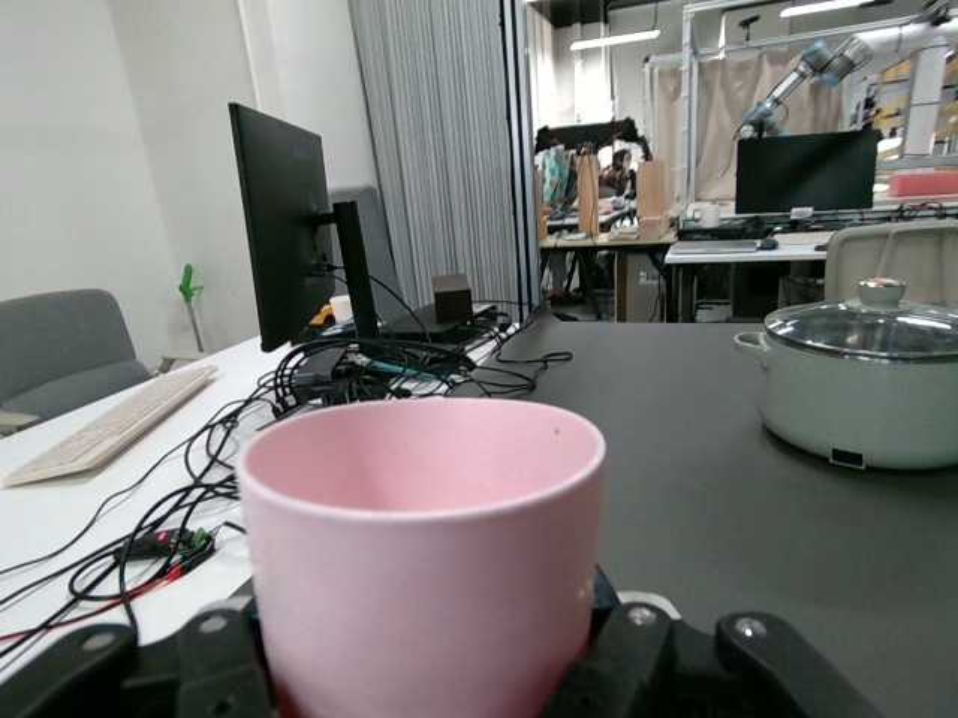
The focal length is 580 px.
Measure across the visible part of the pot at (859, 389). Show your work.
Real size ≈ 19.3 cm
Edge pixels: (845, 301), (845, 464)
Size in pixels = 464 − 301 = 163 px
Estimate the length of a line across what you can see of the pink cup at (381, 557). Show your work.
Real size ≈ 5.5 cm
Edge pixels: (253, 557), (595, 557)
Size in pixels = 595 − 253 = 342 px
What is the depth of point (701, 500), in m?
0.609
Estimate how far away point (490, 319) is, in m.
1.342
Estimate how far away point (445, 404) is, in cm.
12.9
